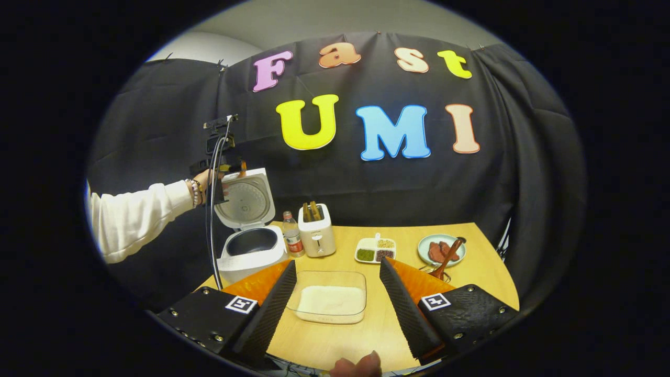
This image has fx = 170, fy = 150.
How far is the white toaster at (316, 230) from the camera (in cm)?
62.8
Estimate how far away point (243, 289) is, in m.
0.084
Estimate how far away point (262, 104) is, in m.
0.743
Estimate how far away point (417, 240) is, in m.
0.643
